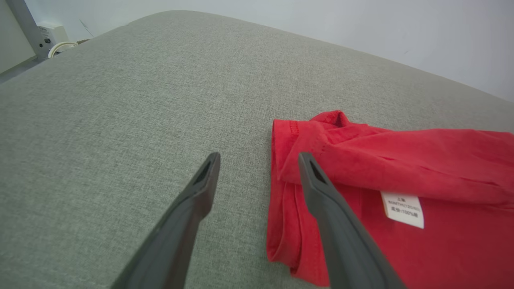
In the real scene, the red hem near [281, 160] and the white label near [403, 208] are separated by 7.9 cm, point to point.
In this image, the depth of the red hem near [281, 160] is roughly 13.2 cm.
